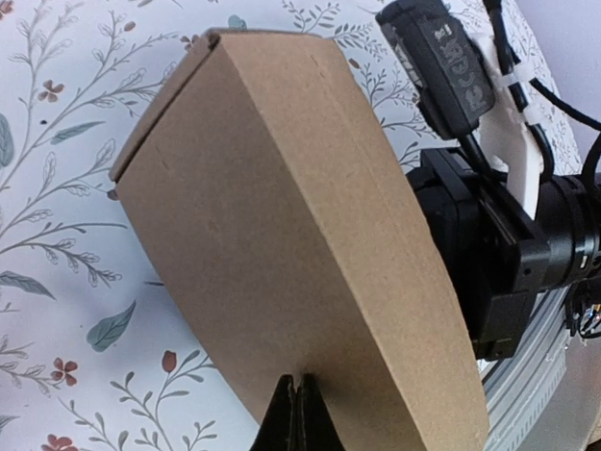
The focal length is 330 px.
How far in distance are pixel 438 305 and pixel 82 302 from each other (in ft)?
0.49

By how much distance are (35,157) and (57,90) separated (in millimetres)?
37

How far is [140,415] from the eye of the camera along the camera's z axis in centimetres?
13.2

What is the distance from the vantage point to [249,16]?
0.18 meters

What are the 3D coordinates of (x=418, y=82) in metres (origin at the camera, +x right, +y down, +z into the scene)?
(0.042, -0.051, 0.104)

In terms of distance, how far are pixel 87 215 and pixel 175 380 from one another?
91 mm

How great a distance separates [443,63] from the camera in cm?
9.4

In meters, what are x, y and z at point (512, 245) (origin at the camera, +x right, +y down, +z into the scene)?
(0.073, 0.007, 0.097)

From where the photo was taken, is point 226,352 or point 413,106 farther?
point 413,106

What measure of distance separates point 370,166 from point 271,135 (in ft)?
0.11

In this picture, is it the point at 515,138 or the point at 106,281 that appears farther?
the point at 106,281

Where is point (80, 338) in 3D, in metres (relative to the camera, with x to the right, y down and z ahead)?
(-0.104, 0.054, 0.125)

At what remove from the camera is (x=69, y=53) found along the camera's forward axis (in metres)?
0.13

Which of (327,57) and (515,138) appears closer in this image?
(327,57)

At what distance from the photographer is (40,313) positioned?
0.12 metres

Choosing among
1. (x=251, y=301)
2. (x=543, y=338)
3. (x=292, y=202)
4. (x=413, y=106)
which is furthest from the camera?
(x=543, y=338)

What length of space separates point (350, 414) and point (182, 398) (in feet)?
0.32

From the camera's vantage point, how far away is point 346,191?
0.252 feet

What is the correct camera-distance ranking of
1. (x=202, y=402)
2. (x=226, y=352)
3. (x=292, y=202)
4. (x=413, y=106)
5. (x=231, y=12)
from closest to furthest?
(x=292, y=202) → (x=226, y=352) → (x=202, y=402) → (x=231, y=12) → (x=413, y=106)

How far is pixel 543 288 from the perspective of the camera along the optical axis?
123mm

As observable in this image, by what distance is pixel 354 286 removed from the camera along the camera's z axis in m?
0.07

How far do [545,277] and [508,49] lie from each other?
98mm

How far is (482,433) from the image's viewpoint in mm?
106
